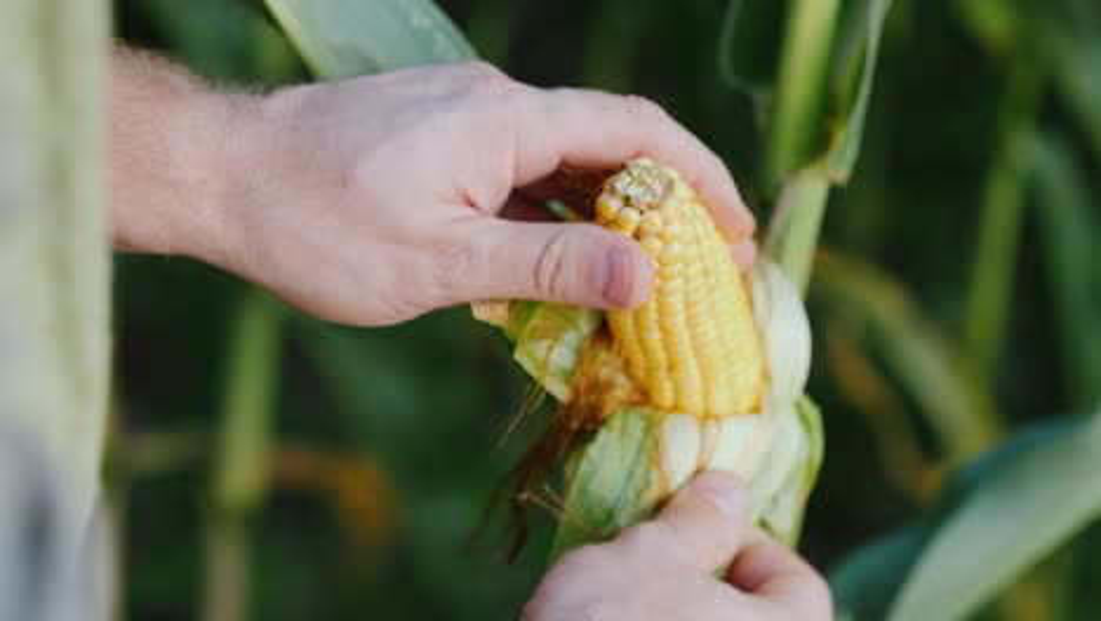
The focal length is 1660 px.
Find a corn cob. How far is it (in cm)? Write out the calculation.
Location: (674, 375)
Edge pixels: (641, 158), (683, 483)
Span in the image = √((683 − 641)² + (483 − 158)²) = 328 px
True span ≈ 10.2 cm
Depth = focal length × true span / span in the image = 1660 × 10.2 / 328 = 51.6 cm
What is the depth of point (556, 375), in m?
0.519
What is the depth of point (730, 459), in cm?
51.8
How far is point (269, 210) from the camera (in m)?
0.519
